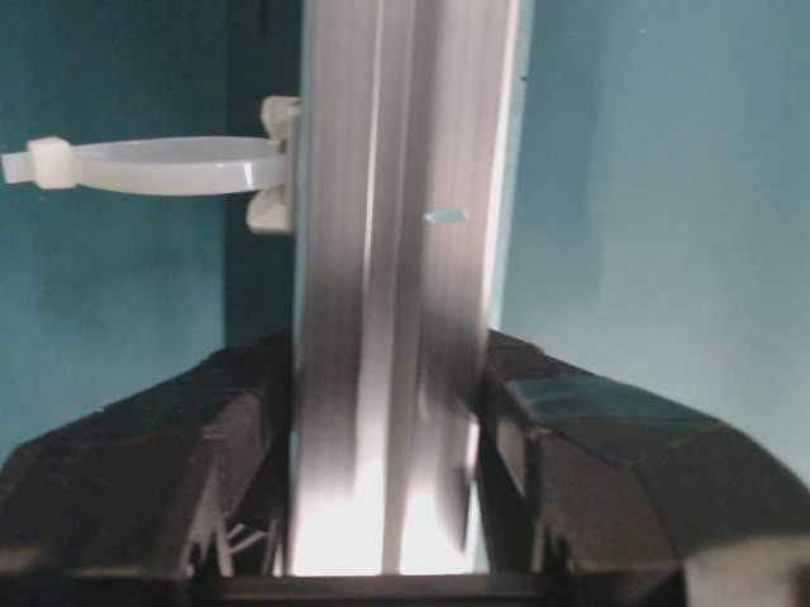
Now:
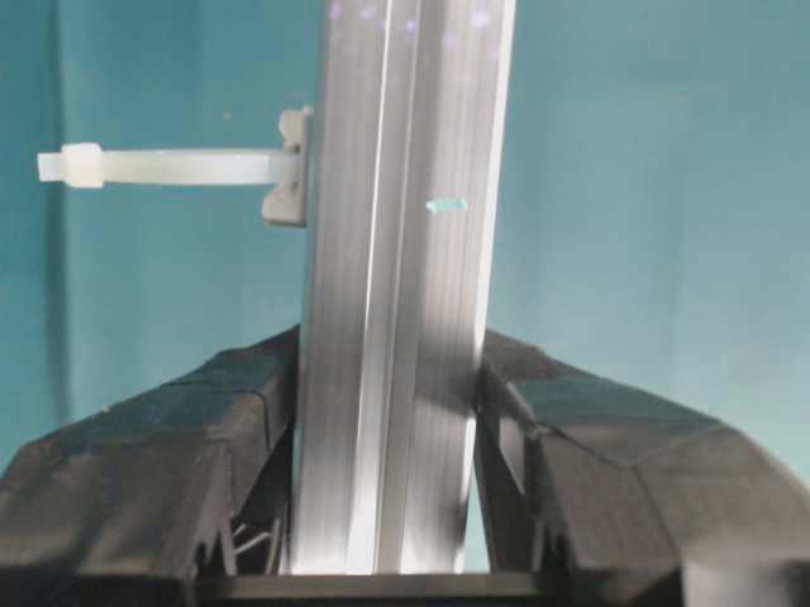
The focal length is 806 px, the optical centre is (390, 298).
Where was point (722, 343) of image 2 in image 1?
out of view
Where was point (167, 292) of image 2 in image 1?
out of view
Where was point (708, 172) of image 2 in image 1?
out of view
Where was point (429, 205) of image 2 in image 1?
moved
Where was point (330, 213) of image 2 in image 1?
moved
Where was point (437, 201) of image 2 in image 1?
moved
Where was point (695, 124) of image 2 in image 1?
out of view
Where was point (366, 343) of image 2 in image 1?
moved
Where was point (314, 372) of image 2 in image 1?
moved
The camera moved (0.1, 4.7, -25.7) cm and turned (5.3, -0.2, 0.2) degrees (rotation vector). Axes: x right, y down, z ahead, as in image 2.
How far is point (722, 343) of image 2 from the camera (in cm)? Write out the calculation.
Match in image 1: out of view, so can't triangulate
Depth ≈ 42.1 cm
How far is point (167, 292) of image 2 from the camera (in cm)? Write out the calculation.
Match in image 1: out of view, so can't triangulate
Depth ≈ 42.5 cm
